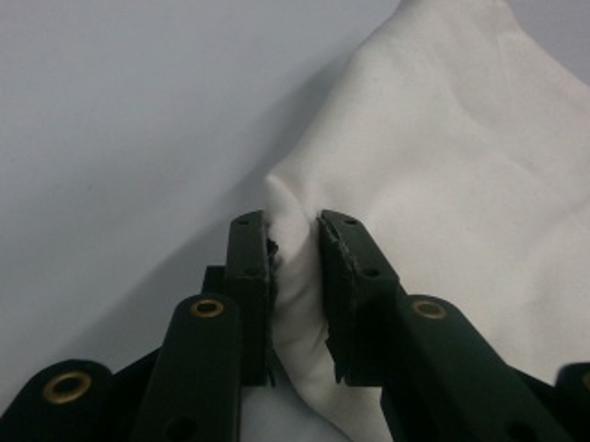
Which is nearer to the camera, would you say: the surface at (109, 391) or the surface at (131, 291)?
Should be the surface at (109, 391).
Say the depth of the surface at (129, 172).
123 millimetres or so.
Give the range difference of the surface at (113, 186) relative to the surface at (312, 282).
The gap is 30 millimetres.
